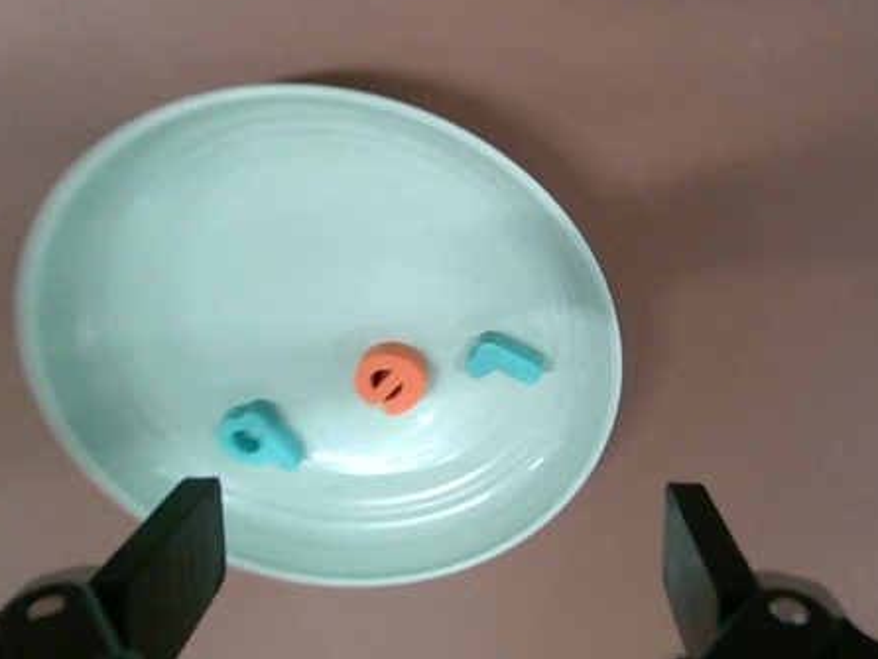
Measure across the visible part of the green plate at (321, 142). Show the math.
Real size ≈ 19.6 cm
Opposite edges: (49, 195), (591, 472)
Size in the image = √((591 - 49)² + (472 - 195)²) = 609 px
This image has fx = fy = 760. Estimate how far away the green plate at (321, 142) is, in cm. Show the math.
Distance = focal length × real size / size in the image = 760 × 19.6 / 609 = 24.5 cm
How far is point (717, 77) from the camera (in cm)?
23.2
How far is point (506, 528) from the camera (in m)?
0.285
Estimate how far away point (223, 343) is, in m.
0.274
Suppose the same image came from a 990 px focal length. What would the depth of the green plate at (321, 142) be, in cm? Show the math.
Distance = focal length × real size / size in the image = 990 × 19.6 / 609 = 31.9 cm
